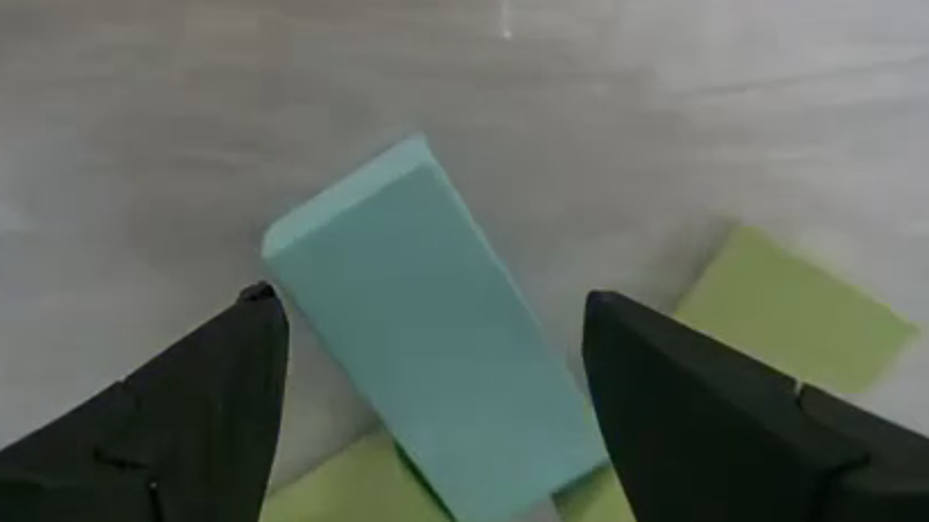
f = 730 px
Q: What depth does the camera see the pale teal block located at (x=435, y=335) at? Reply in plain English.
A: About 10.9 cm from the camera.
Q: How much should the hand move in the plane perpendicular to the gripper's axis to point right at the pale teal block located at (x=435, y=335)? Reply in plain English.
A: It needs 0.1 cm left and 0.2 cm down.
